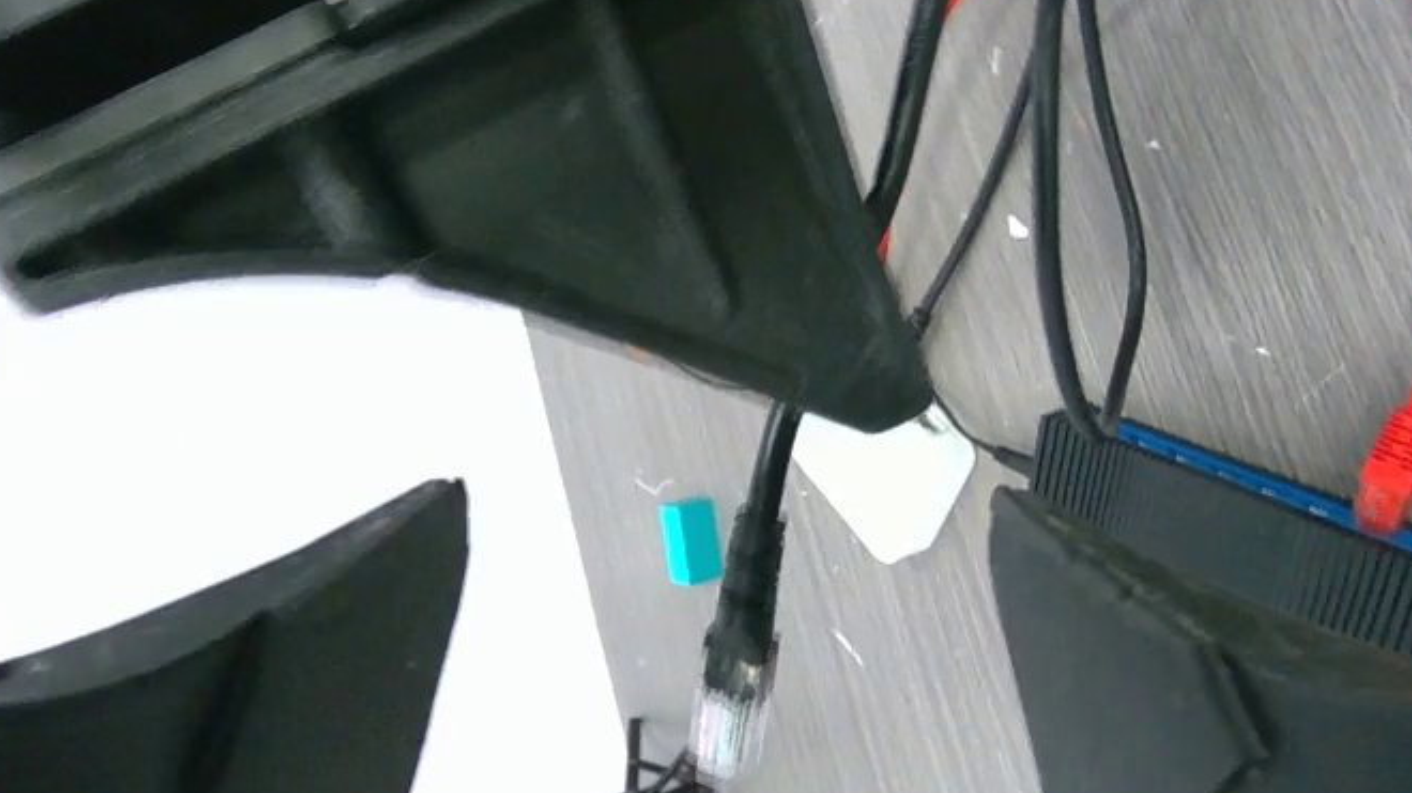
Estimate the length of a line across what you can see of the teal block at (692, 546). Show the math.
Physical size ≈ 5.1 cm
Endpoints: (686, 502), (698, 584)
Apparent size = √((698 − 686)² + (584 − 502)²) = 83 px
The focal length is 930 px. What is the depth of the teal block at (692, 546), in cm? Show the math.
Distance = focal length × physical size ÷ apparent size = 930 × 5.1 ÷ 83 = 57.1 cm
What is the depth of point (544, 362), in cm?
77.6
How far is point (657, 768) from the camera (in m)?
0.65
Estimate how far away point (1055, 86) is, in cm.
32.9
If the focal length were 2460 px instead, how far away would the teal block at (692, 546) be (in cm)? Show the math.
Distance = focal length × physical size ÷ apparent size = 2460 × 5.1 ÷ 83 = 151.2 cm
